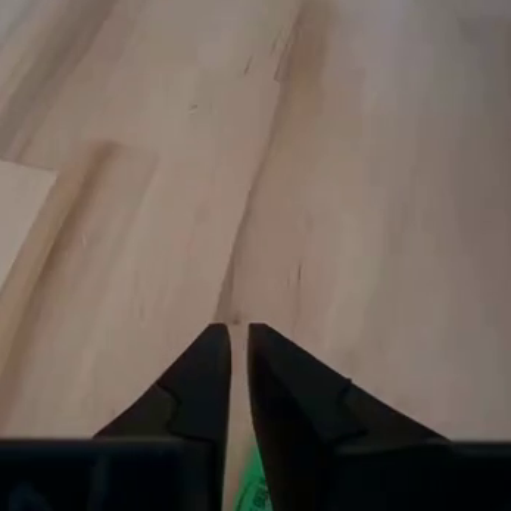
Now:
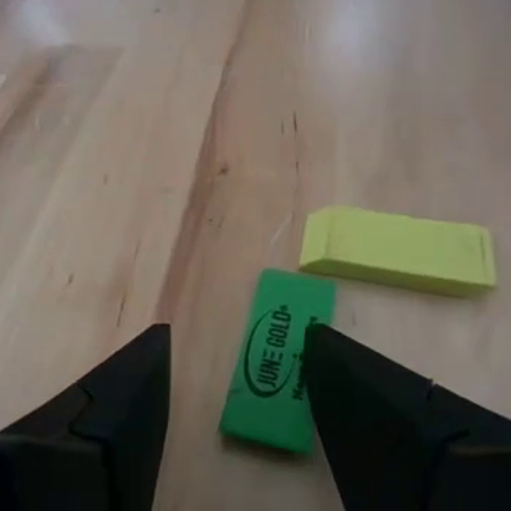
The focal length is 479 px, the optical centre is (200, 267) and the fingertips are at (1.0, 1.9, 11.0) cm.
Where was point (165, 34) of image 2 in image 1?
[201, 140]
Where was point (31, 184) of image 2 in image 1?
[82, 308]
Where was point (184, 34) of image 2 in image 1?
[217, 145]
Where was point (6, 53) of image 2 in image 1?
[54, 144]
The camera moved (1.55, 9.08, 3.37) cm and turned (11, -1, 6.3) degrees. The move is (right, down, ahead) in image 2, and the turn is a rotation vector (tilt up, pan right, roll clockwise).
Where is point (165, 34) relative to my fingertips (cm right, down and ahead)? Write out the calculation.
Match in image 1: (201, 140)
Lens distortion: small
With the camera's turn undone = (201, 140) rotated by (-11, 1, -6.3) degrees = (201, 235)
Parallax in y = 235 - 34 = 201 px
Pixels from centre = 235 - 267 = -32 px
Depth = (focal length · move down - pixels from centre · move ahead) / parallax = (479 · 9.08 - (-32) · 3.37) / 201 = (4349.32 - (-107.84)) / 201 = 4457.16 / 201 = 22.2 cm
Right of the camera = (x - centre x) · depth / focal length = (165 - 200) · 22.2 / 479 = -1.6 cm
Down from the camera = (y - centre y) · depth / focal length = (34 - 267) · 22.2 / 479 = -10.8 cm
From the fingertips = (right, down, depth) - fingertips = (-1.6, -10.8, 22.2) - (1.0, 1.9, 11.0) = (-2.6, -12.7, 11.2) cm
Would the fingertips close on that exact spot? no
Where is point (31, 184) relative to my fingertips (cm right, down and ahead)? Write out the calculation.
Match in image 1: (82, 308)
Lens distortion: small
With the camera's turn undone = (82, 308) rotated by (-11, 1, -6.3) degrees = (97, 416)
Parallax in y = 416 - 184 = 232 px
Pixels from centre = 416 - 267 = 149 px
Depth = (focal length · move down - pixels from centre · move ahead) / parallax = (479 · 9.08 - 149 · 3.37) / 232 = (4349.32 - 502.13) / 232 = 3847.19 / 232 = 16.6 cm
Right of the camera = (x - centre x) · depth / focal length = (31 - 200) · 16.6 / 479 = -5.9 cm
Down from the camera = (y - centre y) · depth / focal length = (184 - 267) · 16.6 / 479 = -2.9 cm
From the fingertips = (right, down, depth) - fingertips = (-5.9, -2.9, 16.6) - (1.0, 1.9, 11.0) = (-6.9, -4.8, 5.6) cm
Would the fingertips close on that exact spot? no
